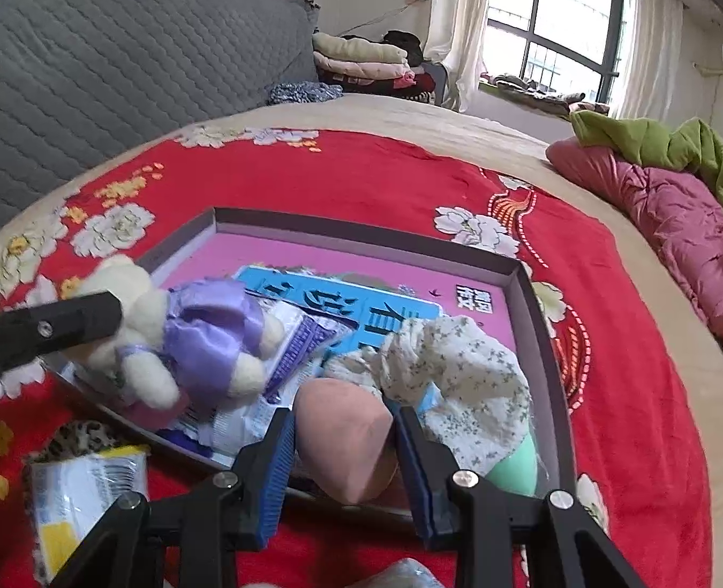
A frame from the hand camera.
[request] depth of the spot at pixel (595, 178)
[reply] 70.8 centimeters
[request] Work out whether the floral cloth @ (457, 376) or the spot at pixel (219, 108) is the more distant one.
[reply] The spot at pixel (219, 108)
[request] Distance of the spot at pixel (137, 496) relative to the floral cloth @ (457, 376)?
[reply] 11.2 centimeters
